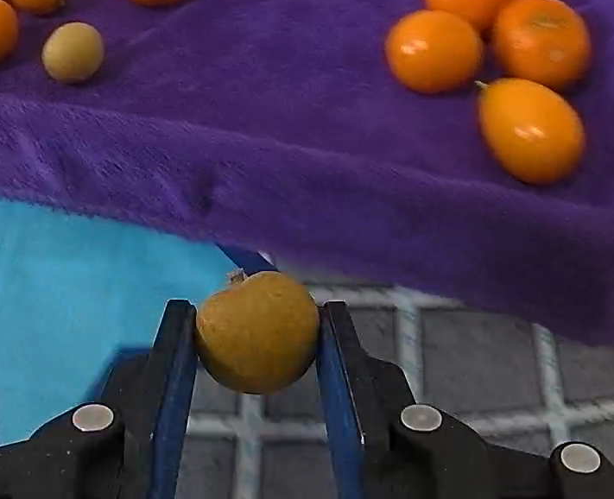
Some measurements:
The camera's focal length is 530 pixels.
depth reading for pixel (x=370, y=274): 15.5 centimetres
depth of the blue star-shaped mat @ (x=47, y=275): 15.2 centimetres
pixel (x=370, y=274) to pixel (x=389, y=78) dist: 8.6 centimetres
lens-to-pixel (x=460, y=242) distance: 13.9 centimetres
distance between the blue star-shaped mat @ (x=47, y=275) and pixel (x=35, y=57): 10.8 centimetres
